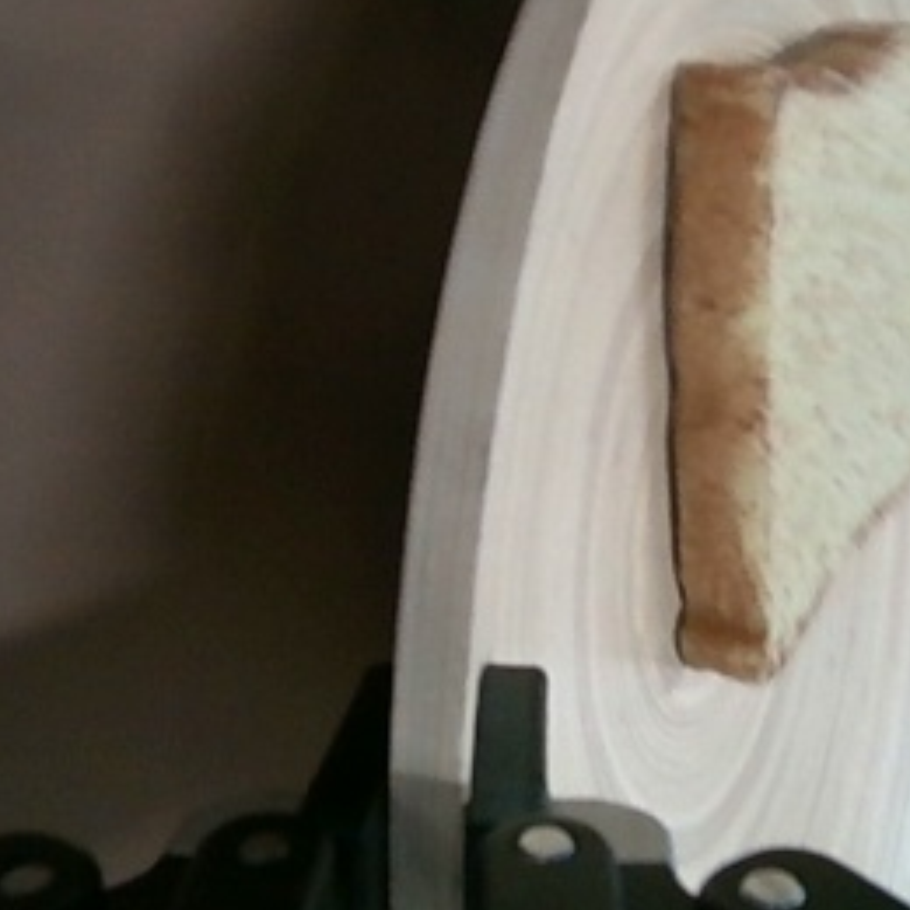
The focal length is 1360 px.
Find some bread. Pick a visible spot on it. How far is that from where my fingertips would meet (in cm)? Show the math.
Where the fingertips would meet: at (444, 797), depth ≈ 16.4 cm
Bread: at (848, 309), depth ≈ 24.9 cm
Ahead = object depth - fingertip depth = 24.9 - 16.4 = 8.5 cm
Right of the fingertips ≈ 6.9 cm
Down from the fingertips ≈ -5.8 cm
Distance = sqrt(ahead^2 + right^2 + down^2) = sqrt(8.5^2 + 6.9^2 + (-5.8)^2) = 12.4 cm
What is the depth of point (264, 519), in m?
0.205
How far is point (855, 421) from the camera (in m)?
0.259
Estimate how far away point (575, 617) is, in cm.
20.8
